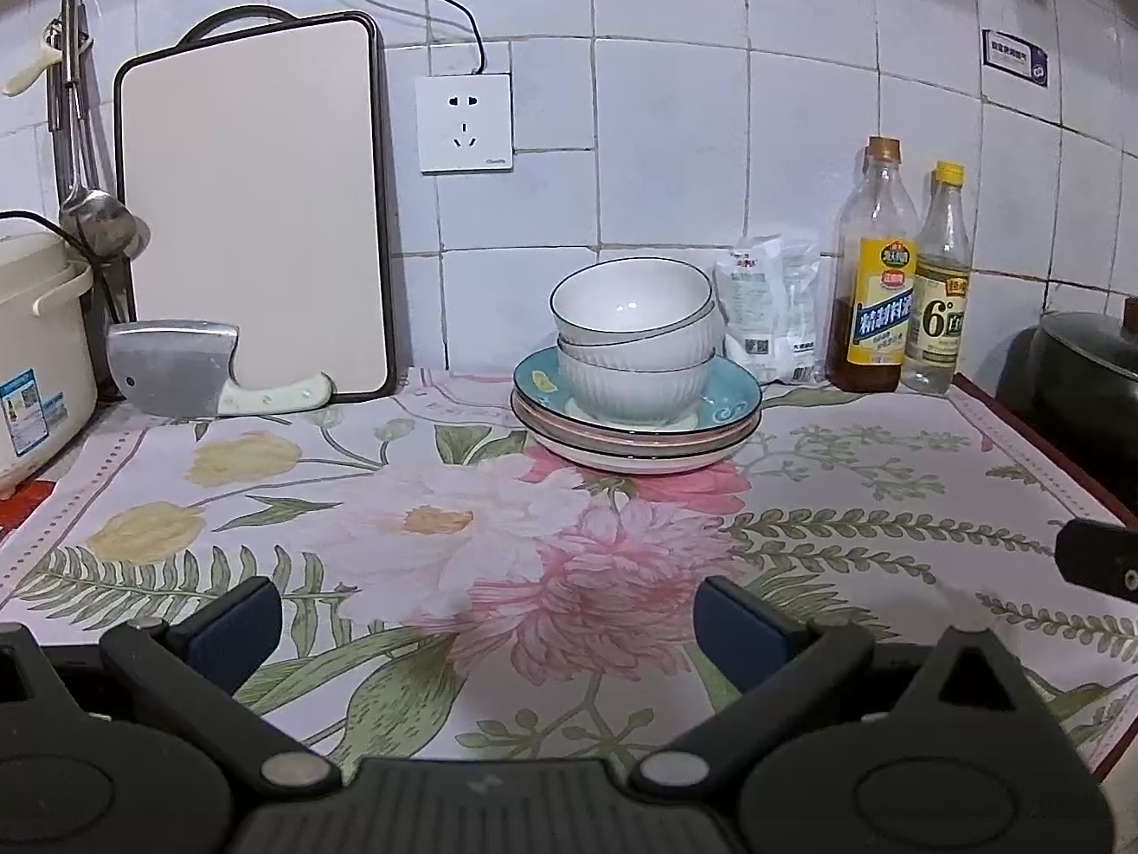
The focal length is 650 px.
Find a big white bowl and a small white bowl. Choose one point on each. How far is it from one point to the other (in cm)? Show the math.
Big white bowl: pixel (691, 344), depth ≈ 45.0 cm
Small white bowl: pixel (634, 297), depth ≈ 48.4 cm
Gap in the image plane ≈ 5.3 cm
Depth gap = 48.4 − 45.0 = 3.4 cm
Straight-line distance = √(gap in the image plane² + depth gap²) = √(5.3² + 3.4²) = 6.3 cm
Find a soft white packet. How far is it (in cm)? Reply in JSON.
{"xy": [764, 278], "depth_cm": 58.4}
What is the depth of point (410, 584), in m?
0.387
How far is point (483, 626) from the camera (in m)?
0.353
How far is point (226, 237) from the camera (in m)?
0.563
